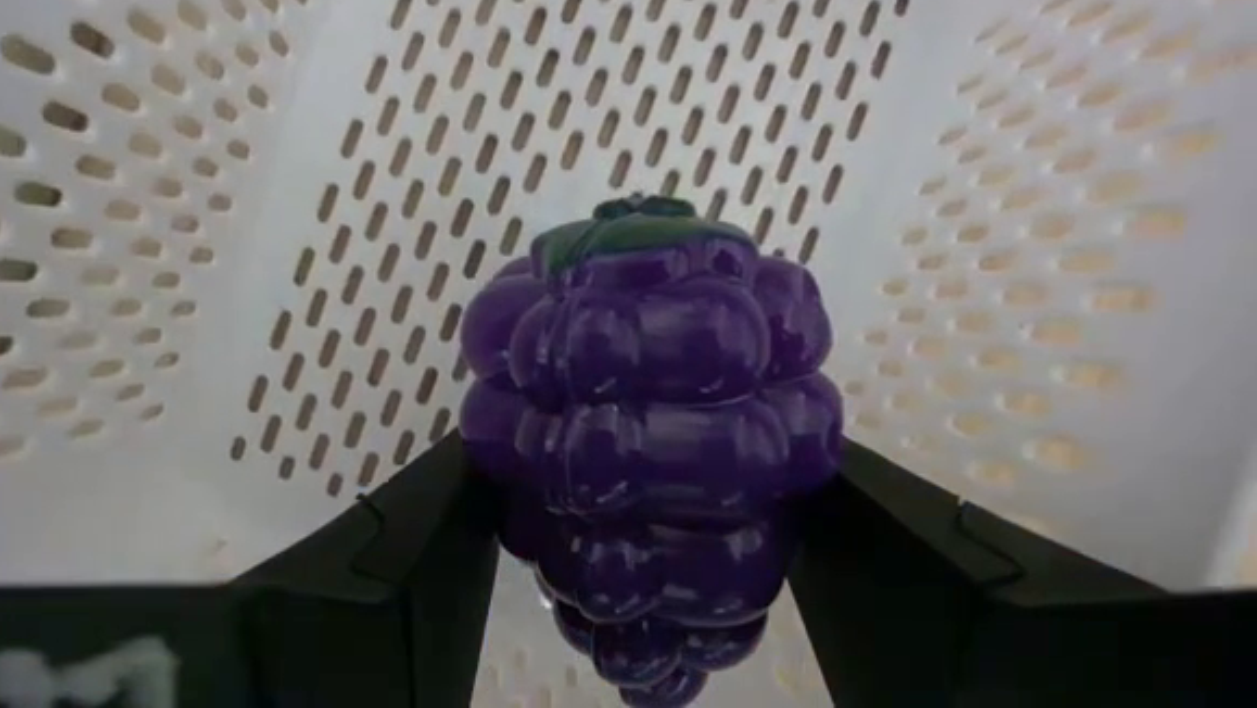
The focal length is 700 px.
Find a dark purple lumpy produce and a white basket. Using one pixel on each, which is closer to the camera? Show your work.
Dark purple lumpy produce: at (652, 407), depth ≈ 7.6 cm
White basket: at (231, 131), depth ≈ 12.8 cm
Depths: 7.6 < 12.8
Closer: dark purple lumpy produce
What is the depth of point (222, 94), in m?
0.12
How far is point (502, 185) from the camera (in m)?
0.15
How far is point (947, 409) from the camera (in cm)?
11.2
